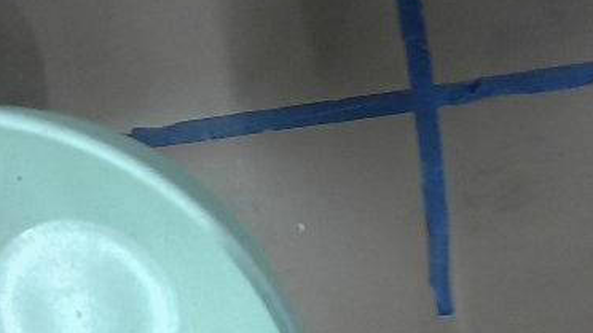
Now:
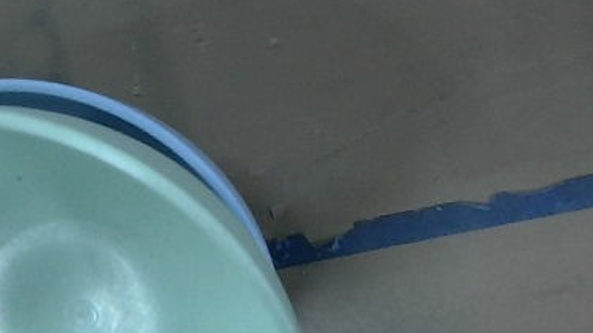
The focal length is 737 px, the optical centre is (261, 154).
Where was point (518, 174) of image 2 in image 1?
[147, 116]
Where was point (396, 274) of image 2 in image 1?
hidden
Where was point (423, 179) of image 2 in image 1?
[88, 115]
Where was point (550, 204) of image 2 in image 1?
[167, 138]
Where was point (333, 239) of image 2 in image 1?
hidden
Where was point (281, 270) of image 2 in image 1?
out of view
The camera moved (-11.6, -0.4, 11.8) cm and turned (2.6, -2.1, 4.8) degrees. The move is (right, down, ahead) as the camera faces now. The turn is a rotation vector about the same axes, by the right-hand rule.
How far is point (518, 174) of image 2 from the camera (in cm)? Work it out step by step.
Same point in image 1: (147, 116)
Lens distortion: small
Without the rotation = (147, 116) rotated by (-2.6, 2.1, -4.8) degrees = (173, 158)
Disparity in x = 173 − 518 = -345 px
Pixels from centre = 173 − 261 = -88 px
Depth = (focal length × move right − pixels from centre × move ahead) / disparity = (737 × (-11.6) − (-88) × 11.8) / (-345) = (-8549.2 − (-1038.4)) / (-345) = -7510.8 / (-345) = 21.8 cm
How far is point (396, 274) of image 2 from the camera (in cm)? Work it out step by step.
Same point in image 1: hidden, so can't triangulate
Estimated depth ≈ 22.9 cm
